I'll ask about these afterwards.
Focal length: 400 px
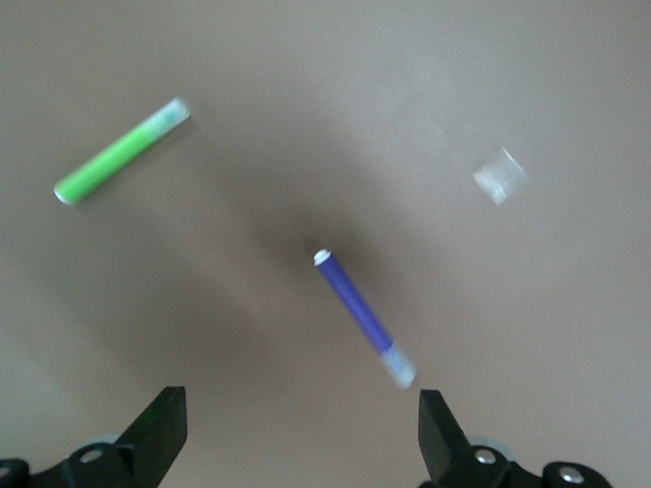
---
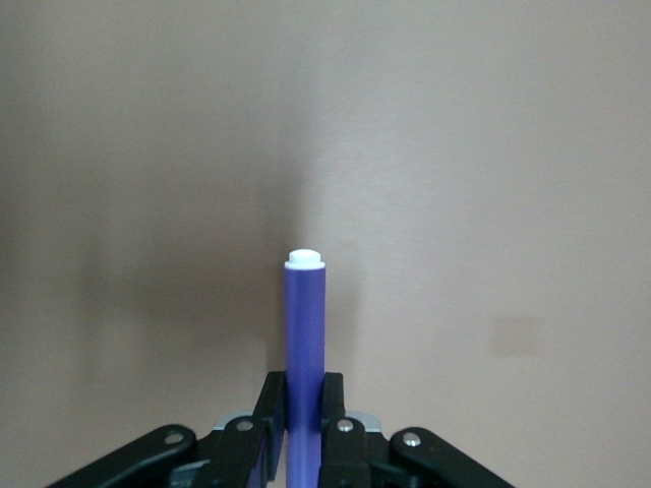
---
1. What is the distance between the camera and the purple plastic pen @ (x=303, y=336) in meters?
approx. 0.15 m
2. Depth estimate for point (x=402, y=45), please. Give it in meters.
approx. 0.20 m
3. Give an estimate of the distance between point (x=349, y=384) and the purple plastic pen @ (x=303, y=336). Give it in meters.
approx. 0.08 m
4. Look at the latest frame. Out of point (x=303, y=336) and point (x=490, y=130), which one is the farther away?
point (x=490, y=130)
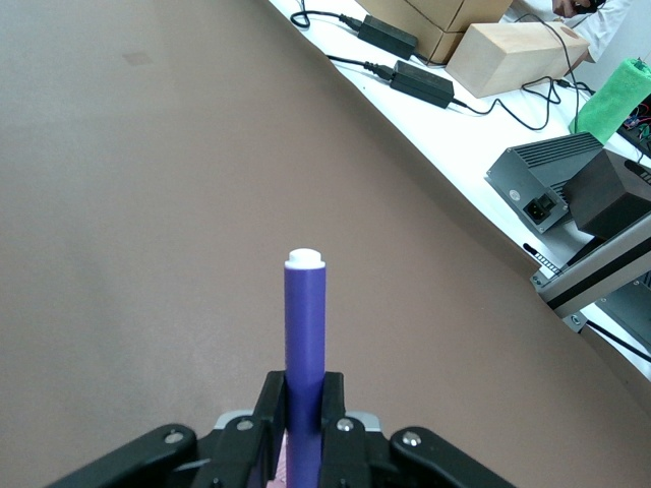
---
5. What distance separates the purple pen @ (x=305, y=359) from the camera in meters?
approx. 0.15 m
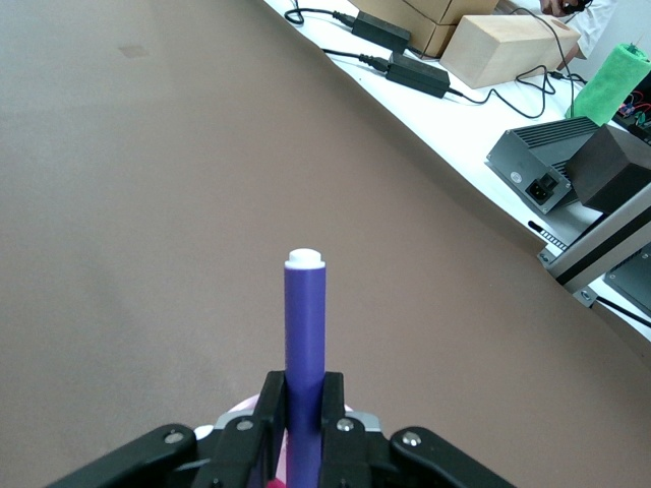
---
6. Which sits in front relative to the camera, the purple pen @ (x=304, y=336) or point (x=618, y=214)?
the purple pen @ (x=304, y=336)
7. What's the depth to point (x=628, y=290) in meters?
approx. 0.47 m
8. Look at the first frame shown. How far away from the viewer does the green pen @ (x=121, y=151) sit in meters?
approx. 0.31 m
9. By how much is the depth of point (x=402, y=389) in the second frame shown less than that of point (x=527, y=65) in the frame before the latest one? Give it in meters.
0.52 m
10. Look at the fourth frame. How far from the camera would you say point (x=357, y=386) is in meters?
approx. 0.29 m
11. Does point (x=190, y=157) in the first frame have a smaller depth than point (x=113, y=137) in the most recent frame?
yes
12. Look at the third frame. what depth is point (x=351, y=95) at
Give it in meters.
approx. 0.58 m
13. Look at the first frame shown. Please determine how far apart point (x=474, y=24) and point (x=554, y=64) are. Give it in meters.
approx. 0.06 m
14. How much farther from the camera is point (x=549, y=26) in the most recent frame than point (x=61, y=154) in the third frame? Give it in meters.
0.45 m
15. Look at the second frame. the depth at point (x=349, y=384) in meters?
approx. 0.21 m
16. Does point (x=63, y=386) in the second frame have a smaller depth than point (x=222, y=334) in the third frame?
yes
